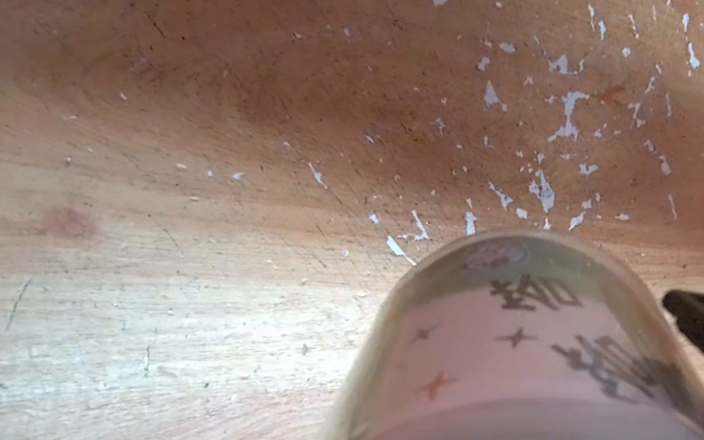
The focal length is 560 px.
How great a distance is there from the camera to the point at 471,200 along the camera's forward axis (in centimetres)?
29.1

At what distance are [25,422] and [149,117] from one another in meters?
0.12

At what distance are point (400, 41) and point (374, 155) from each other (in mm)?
49

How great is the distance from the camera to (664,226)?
33.6 cm

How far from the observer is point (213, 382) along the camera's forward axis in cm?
26.6

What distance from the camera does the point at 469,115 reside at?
284mm

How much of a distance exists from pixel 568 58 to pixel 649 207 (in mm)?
108

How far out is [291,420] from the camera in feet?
0.91

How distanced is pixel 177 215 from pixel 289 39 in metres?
0.08

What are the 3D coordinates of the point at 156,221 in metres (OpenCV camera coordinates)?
(-0.071, 0.003, 0.252)

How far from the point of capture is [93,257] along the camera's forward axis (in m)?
0.25

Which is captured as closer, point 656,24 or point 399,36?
point 399,36

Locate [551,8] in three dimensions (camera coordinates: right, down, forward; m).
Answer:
(0.103, -0.103, 0.288)

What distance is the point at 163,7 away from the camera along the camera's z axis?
24.3 centimetres

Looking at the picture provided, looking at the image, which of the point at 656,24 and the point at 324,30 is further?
the point at 656,24

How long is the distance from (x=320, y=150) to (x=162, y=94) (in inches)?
2.33

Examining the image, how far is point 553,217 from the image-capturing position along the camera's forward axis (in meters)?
0.31

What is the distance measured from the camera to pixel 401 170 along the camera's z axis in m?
0.28

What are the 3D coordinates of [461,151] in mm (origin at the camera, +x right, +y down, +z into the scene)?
(56, -33, 285)

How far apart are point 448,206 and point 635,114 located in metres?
0.13
